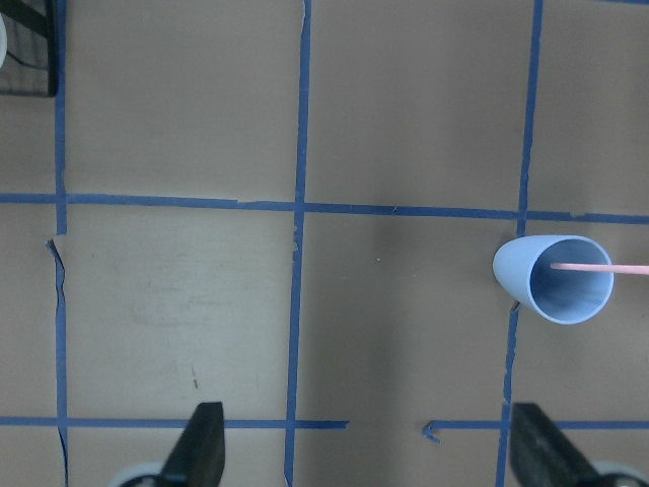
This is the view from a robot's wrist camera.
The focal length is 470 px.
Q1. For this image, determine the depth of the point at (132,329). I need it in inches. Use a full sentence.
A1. The point at (132,329) is at a depth of 19.9 inches.

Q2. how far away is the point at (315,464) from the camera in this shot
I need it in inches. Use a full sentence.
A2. Looking through the camera, the point at (315,464) is about 21.3 inches away.

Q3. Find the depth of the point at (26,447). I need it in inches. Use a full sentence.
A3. The estimated depth of the point at (26,447) from the camera is 20.3 inches.

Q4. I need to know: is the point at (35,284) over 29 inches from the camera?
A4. No

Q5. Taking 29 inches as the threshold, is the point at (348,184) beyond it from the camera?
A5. No

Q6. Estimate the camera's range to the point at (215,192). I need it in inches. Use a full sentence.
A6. The range from the camera to the point at (215,192) is 19.5 inches.

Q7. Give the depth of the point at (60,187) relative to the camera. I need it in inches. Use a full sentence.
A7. In camera coordinates, the point at (60,187) has a depth of 19.0 inches.

